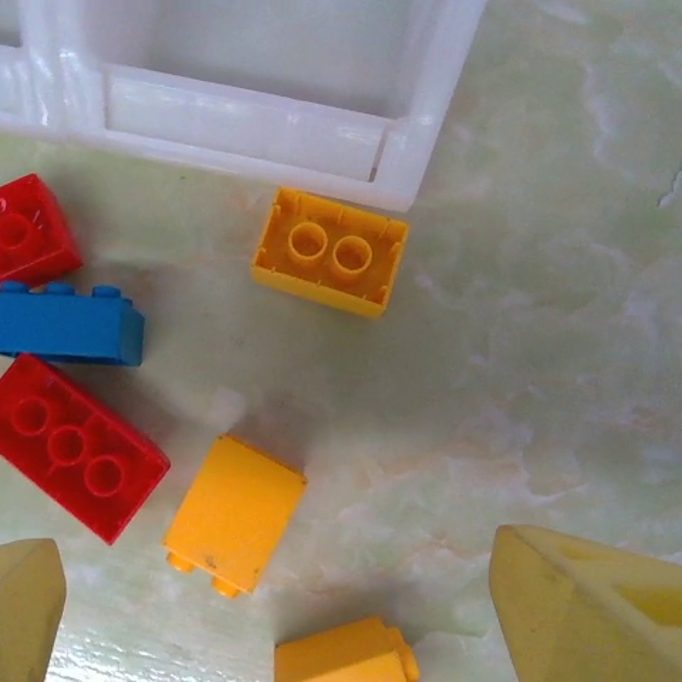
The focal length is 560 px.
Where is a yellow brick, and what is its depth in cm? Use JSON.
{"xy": [364, 650], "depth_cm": 17.0}
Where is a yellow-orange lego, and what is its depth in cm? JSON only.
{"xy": [228, 526], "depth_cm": 16.9}
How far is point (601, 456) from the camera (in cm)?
20.0
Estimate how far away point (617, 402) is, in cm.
20.2
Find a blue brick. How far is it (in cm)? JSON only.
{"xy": [57, 326], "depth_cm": 17.9}
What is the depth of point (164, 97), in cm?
17.6
